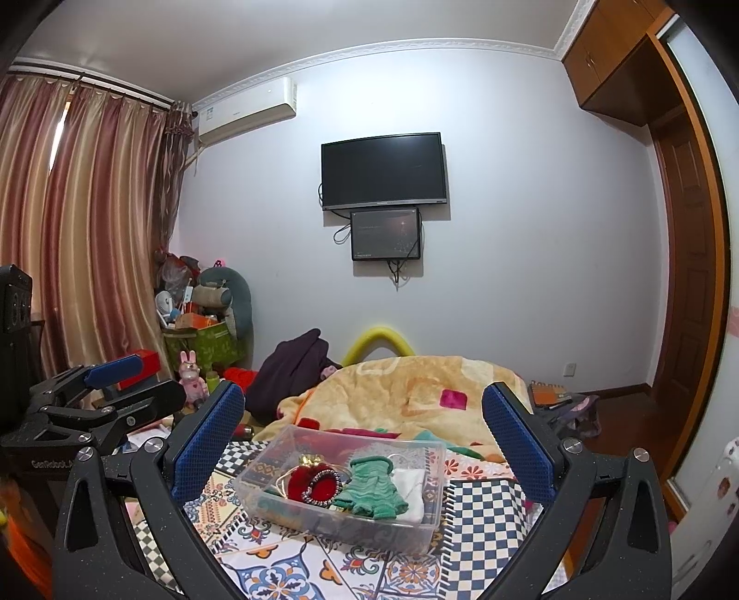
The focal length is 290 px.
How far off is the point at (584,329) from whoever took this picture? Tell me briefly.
About 1.4 m from the camera.
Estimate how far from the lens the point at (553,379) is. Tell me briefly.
It's 1.5 m away.
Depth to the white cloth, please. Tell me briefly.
It's roughly 0.3 m from the lens.
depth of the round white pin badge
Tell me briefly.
There isn't a round white pin badge in this view.
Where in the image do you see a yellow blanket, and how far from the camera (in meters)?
(415,387), 0.9 m
